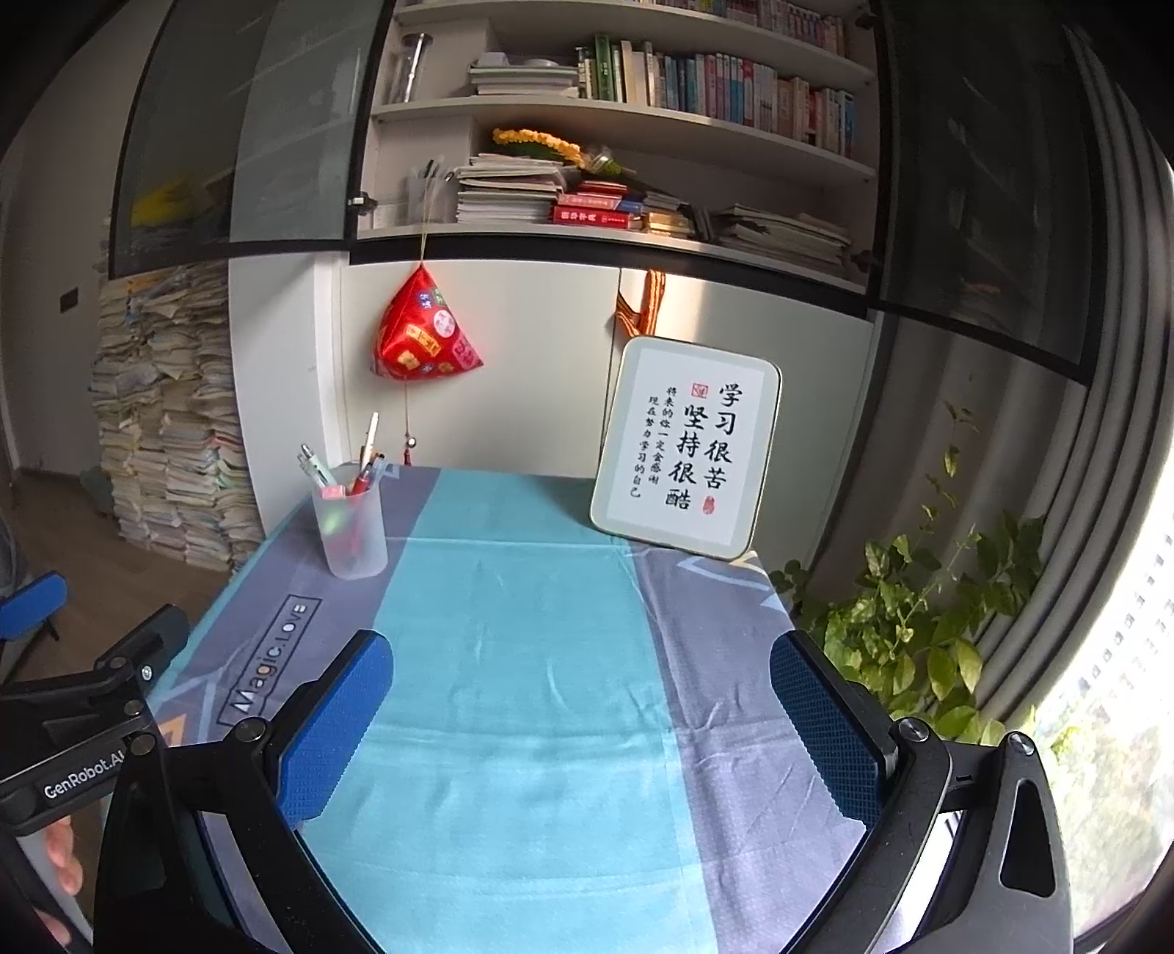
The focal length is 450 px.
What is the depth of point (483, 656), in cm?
35.0
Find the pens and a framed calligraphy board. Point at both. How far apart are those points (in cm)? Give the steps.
Pens: pixel (370, 437), depth ≈ 40.1 cm
Framed calligraphy board: pixel (687, 448), depth ≈ 50.7 cm
Offset in the image plane ≈ 32.4 cm
Depth offset = 50.7 - 40.1 = 10.6 cm
Straight-line distance = √(offset in the image plane² + depth offset²) = √(32.4² + 10.6²) = 34.1 cm
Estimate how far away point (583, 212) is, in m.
0.67
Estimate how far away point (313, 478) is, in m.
0.38
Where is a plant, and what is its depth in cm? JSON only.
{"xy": [910, 624], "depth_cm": 50.3}
